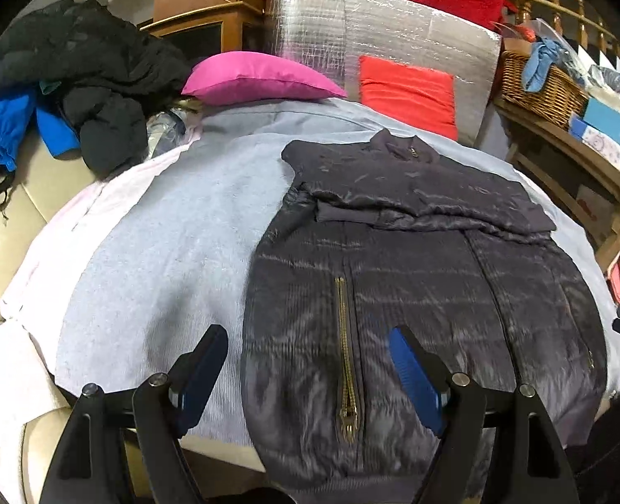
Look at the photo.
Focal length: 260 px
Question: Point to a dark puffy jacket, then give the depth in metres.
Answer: <412, 274>, 0.230 metres

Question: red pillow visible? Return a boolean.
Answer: true

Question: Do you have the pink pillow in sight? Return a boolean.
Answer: true

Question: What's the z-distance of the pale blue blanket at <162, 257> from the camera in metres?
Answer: approx. 0.251 metres

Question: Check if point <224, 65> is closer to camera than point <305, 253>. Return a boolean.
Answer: false

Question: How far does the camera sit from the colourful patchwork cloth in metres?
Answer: not found

